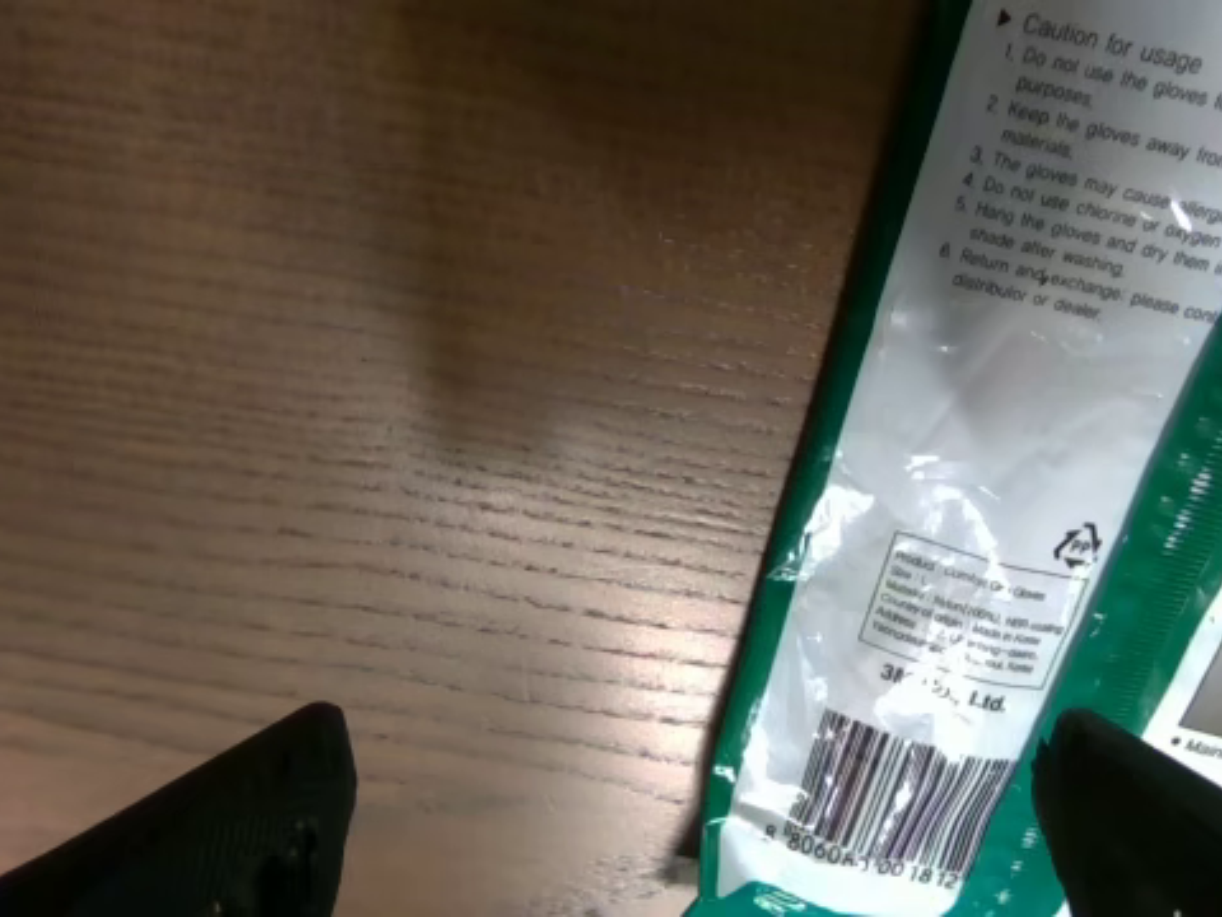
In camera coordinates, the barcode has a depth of 15.2 cm.
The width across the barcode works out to 3.4 cm.
